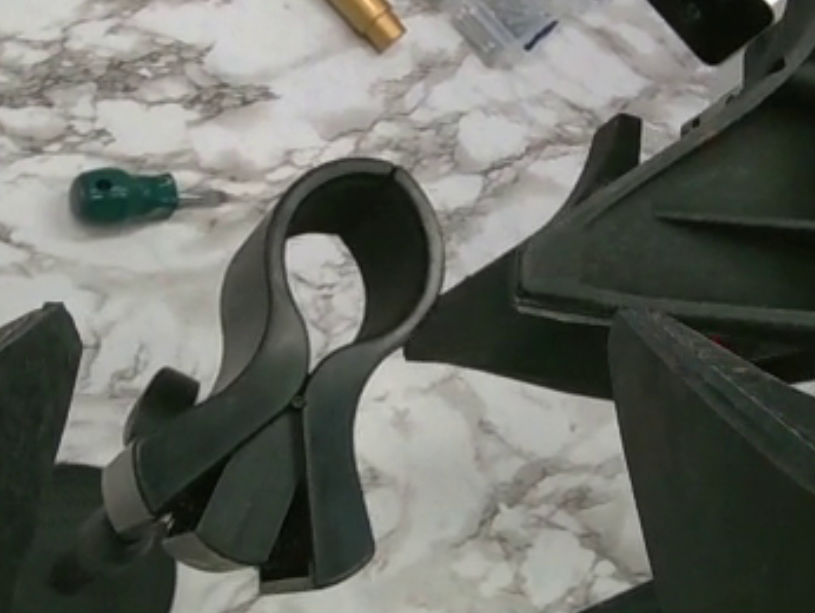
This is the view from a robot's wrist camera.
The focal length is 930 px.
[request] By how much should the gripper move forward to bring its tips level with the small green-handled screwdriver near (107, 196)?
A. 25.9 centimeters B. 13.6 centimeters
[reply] A. 25.9 centimeters
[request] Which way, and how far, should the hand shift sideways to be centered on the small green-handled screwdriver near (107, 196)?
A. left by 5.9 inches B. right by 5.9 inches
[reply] A. left by 5.9 inches
